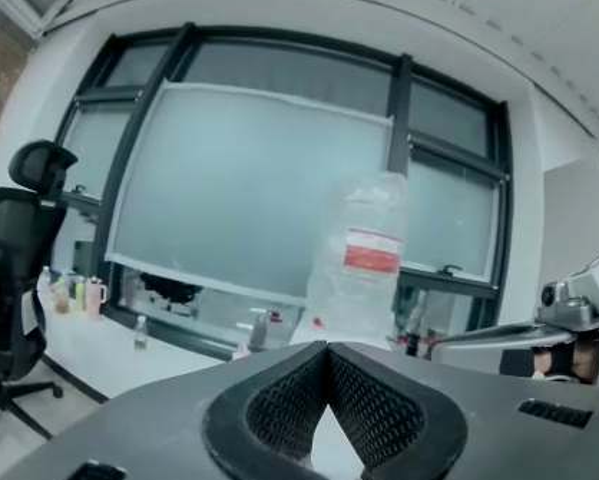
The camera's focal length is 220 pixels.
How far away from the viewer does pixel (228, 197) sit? 1196 mm
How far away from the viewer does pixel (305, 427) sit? 81 mm
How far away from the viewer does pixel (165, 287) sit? 1281 mm
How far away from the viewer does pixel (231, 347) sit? 1161 mm
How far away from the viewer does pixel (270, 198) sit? 1190 mm
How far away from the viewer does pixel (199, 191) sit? 1199 mm
